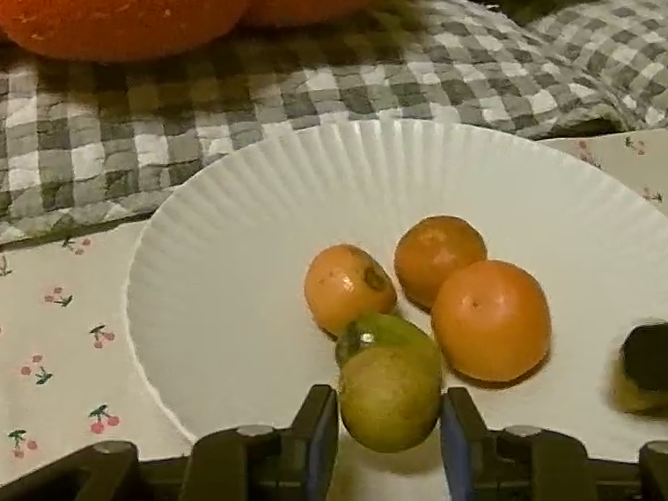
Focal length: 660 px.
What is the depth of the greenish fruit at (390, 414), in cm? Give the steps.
Actual size ≈ 2.4 cm
Endpoints: (390, 346), (390, 453)
Size in the image = 453 - 346 = 107 px
Distance from the camera = focal length × actual size / size in the image = 660 × 2.4 / 107 = 14.8 cm
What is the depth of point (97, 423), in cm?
20.2
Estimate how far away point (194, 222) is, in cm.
24.4
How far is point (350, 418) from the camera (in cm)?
14.4
